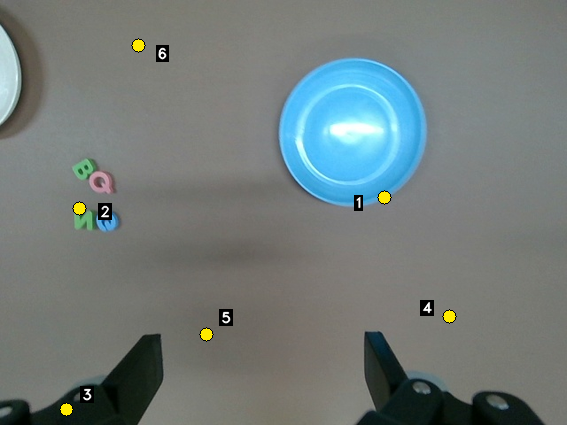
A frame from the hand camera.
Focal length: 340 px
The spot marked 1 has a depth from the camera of 18.9 inches.
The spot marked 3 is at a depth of 3.8 inches.
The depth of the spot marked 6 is 19.3 inches.
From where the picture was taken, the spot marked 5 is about 22.2 inches away.
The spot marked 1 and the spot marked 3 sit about 17.3 inches from each other.
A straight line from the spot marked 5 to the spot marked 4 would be 15.4 inches long.
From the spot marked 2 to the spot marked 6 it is 10.5 inches.
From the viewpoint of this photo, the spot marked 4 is 20.9 inches away.
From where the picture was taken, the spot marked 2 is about 21.2 inches away.
